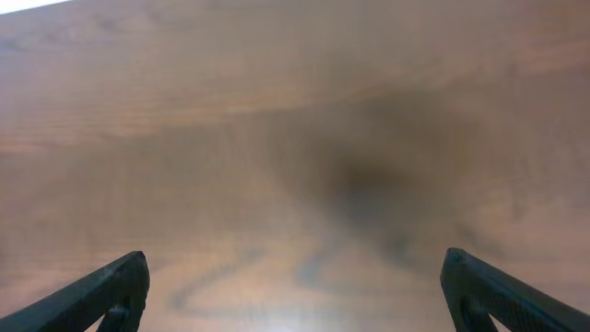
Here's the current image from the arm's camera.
1. Estimate the distance from the camera to the spot at pixel 382,211. I need it in centimetres. Roughly is fine. Return JSON.
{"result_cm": 32}
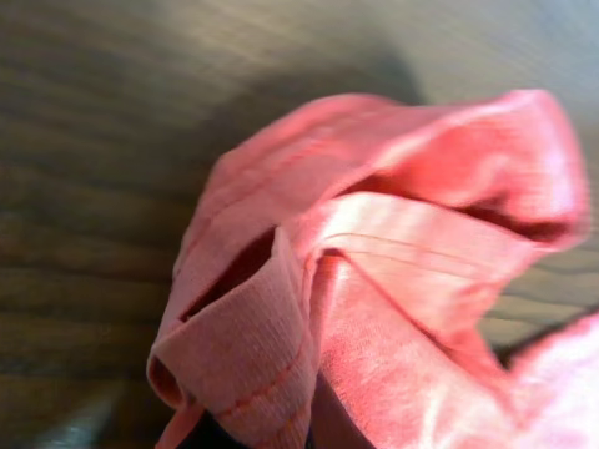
2. Estimate the distance from the camera to the spot at pixel 34,178. I need it in centimetres. Roughly is fine. Return JSON.
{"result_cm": 9}
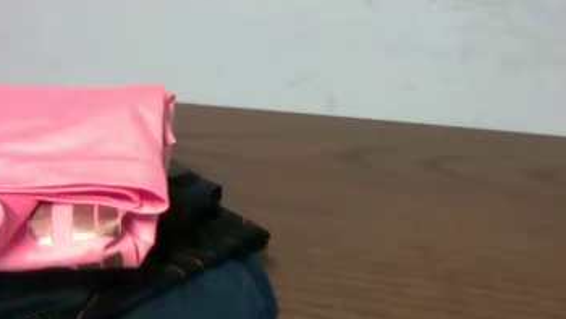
3. Estimate the distance from the camera to the spot at pixel 62,187. I need it in centimetres. Roughly is fine. Return JSON.
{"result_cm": 25}
